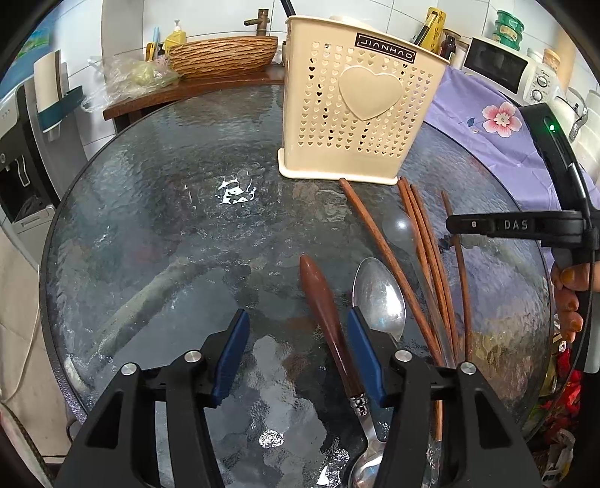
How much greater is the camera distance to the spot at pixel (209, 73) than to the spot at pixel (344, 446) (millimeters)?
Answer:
about 406 mm
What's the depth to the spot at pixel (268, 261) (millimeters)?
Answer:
about 159 mm
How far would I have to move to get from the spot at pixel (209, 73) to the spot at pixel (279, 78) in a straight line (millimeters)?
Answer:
about 218 mm
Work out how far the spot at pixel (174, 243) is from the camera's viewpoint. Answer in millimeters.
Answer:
about 159 mm
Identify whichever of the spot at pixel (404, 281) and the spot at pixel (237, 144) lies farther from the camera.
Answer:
the spot at pixel (237, 144)
